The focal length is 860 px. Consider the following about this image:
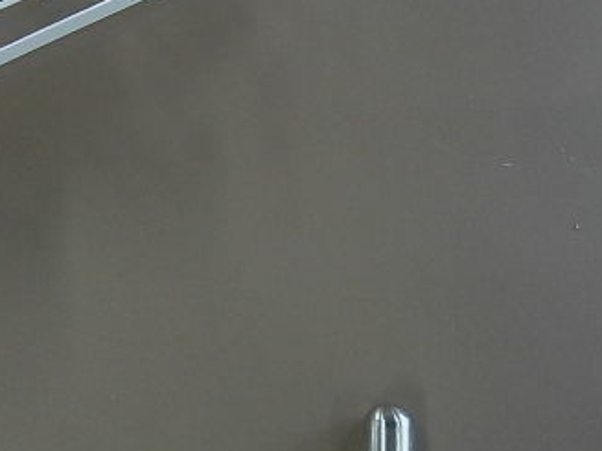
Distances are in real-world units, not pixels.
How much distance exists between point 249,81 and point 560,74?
6.77 inches

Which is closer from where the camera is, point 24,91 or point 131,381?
point 131,381

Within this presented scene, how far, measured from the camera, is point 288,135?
45.7 centimetres

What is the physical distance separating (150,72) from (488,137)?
186mm

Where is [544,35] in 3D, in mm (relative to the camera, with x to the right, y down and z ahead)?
(136, -106, 481)

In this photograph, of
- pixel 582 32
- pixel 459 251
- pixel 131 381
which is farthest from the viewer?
pixel 582 32

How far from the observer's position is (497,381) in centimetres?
43.7

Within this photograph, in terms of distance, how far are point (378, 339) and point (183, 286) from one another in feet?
0.338

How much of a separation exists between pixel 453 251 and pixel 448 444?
9.9 centimetres

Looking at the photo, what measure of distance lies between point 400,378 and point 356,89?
0.156 metres

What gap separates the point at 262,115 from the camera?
1.505ft

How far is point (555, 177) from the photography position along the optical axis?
46.3cm

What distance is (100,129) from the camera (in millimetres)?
450

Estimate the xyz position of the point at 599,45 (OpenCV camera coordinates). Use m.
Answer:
(0.167, -0.101, 0.483)

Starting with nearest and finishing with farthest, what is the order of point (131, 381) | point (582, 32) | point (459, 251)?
point (131, 381) → point (459, 251) → point (582, 32)

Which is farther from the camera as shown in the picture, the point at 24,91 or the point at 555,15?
the point at 555,15

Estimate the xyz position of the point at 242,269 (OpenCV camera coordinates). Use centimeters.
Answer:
(-3.0, 2.3, 43.9)

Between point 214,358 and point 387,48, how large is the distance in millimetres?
192

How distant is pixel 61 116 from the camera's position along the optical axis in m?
0.450

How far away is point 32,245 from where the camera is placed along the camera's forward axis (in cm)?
43.4

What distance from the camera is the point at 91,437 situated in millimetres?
415

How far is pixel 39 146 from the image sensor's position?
17.55 inches
